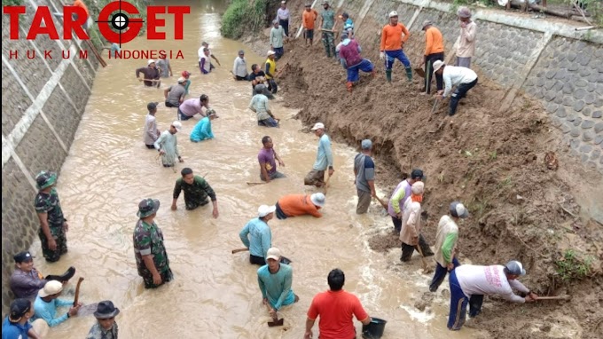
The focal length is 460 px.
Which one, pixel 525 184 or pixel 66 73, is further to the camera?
pixel 66 73

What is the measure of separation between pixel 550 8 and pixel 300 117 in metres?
6.83

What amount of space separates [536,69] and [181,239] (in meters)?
7.47

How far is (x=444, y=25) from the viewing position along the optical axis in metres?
11.9

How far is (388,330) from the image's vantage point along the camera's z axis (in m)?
6.20

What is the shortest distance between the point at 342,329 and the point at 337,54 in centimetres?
1119

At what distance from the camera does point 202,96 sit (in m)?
12.6

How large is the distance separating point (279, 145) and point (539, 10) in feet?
22.1

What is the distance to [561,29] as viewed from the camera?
29.0 ft

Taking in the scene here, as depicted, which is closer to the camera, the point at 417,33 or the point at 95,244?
the point at 95,244

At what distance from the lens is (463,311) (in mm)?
5988

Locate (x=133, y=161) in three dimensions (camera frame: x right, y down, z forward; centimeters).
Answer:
(-404, -18, 1105)

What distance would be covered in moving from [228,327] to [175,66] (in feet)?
47.9

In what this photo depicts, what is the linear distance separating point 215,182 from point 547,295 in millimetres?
6750

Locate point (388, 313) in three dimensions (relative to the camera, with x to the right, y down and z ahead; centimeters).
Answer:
(124, 205, 654)

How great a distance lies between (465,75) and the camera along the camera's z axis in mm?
8922

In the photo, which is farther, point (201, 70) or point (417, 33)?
point (201, 70)

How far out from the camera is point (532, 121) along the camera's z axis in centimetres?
820

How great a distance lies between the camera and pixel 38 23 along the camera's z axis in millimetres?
14047

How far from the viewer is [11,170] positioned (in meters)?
8.03

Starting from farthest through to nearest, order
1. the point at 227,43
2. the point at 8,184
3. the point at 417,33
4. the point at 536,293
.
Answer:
the point at 227,43 > the point at 417,33 > the point at 8,184 > the point at 536,293

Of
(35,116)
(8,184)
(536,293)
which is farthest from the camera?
(35,116)

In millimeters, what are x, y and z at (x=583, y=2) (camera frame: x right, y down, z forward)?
(5653, -3346, 9195)
